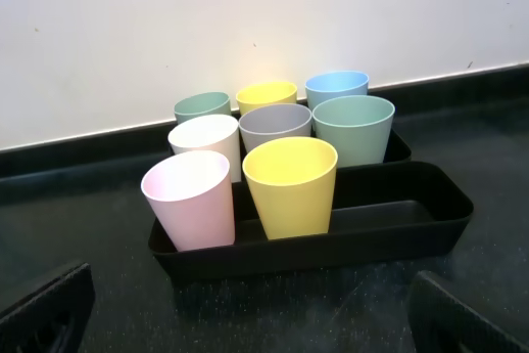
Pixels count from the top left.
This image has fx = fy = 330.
Confirm or deny: the pale pink cup located at <186, 182> is wider than 3 cm.
Answer: yes
Checking: how far is the grey cup located at <279, 121> from the green cup located at <364, 126>? Roughly is fine.
Answer: approximately 11 cm
Which is further into the scene, the pale pink cup located at <186, 182> or the grey cup located at <279, 121>?
Answer: the grey cup
The green cup located at <364, 126> is how far from the camera? Roughly is fine.
Answer: approximately 31 cm
